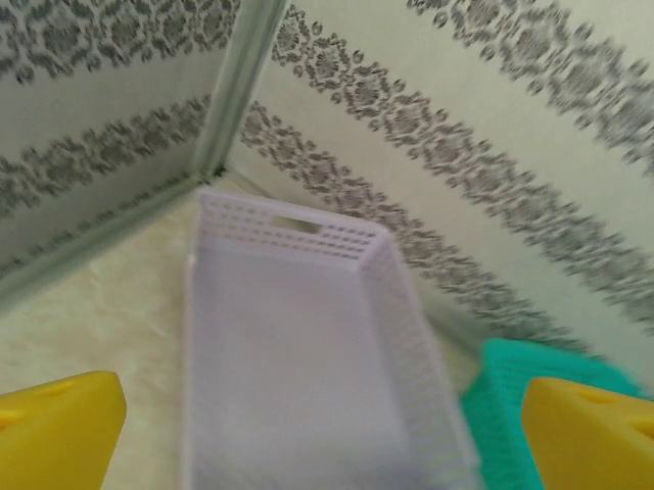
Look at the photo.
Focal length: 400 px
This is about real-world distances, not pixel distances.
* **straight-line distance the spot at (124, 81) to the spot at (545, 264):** 20.2 in
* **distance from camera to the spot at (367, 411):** 17.1 in
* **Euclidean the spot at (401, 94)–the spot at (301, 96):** 5.2 in
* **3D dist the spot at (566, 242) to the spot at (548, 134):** 5.2 in
